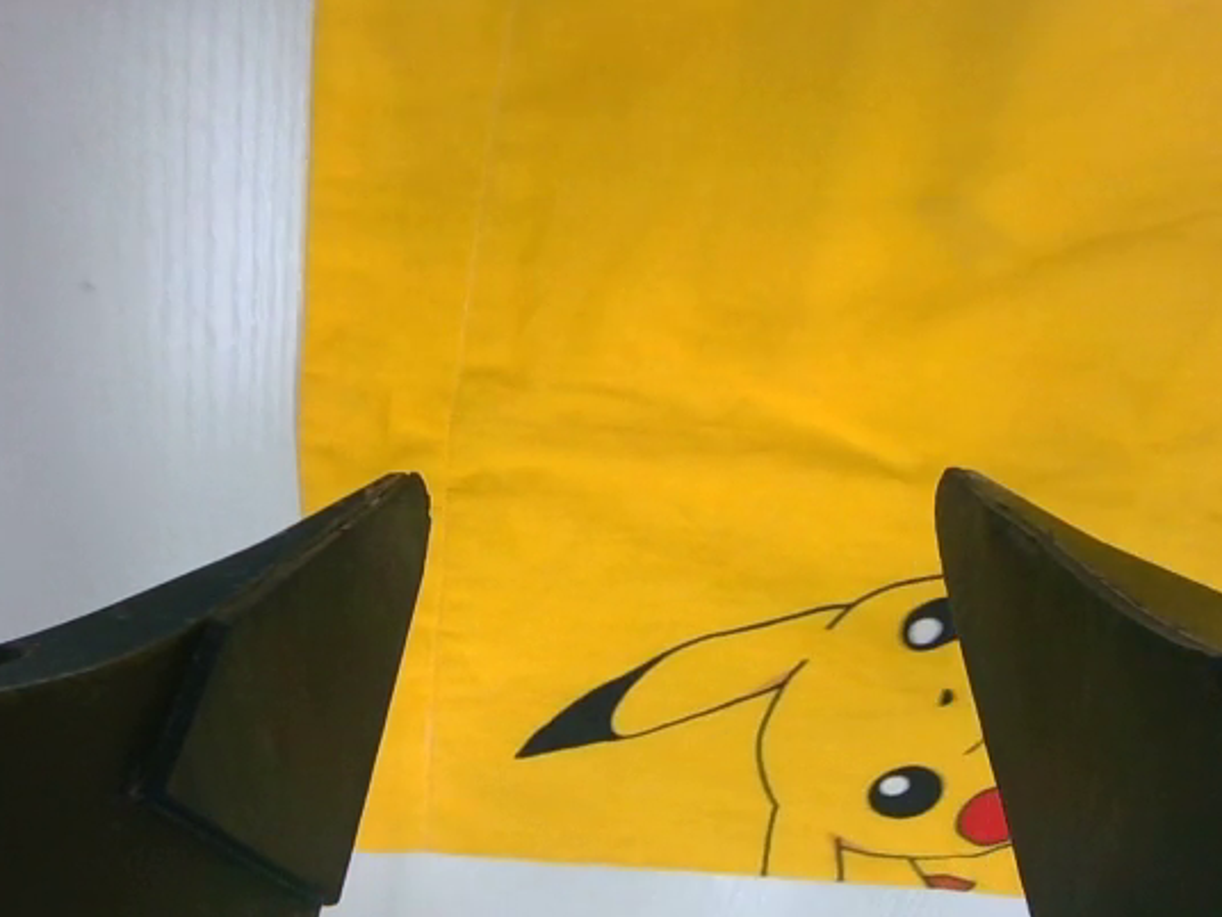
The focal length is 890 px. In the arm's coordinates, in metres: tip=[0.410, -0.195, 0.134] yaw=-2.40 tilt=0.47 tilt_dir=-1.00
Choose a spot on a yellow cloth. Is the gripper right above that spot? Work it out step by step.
Yellow cloth: at (776, 174)
Spot straight below the gripper: (648, 297)
Gap right in the image ≈ 0.033 m
Gap up in the image ≈ 0.033 m
Image right, in the arm's axes = (cos(yaw), sin(yaw)) = (cos(-2.40), sin(-2.40)) = (-0.737, -0.675)
Image up, in the arm's axes = (-sin(yaw), cos(yaw)) = (0.675, -0.737)
Move = gap right · image right + gap up · image up = 0.033 · (-0.737, -0.675) + 0.033 · (0.675, -0.737) = (-0.002, -0.047) m
Target = tip + move = (0.410, -0.195) + (-0.002, -0.047) = (0.408, -0.242) m
Distance to move = √((-0.002)² + (-0.047)²) = 0.047 m
Lined up (within 0.02 m)? 0.047 ≥ 0.02, so no
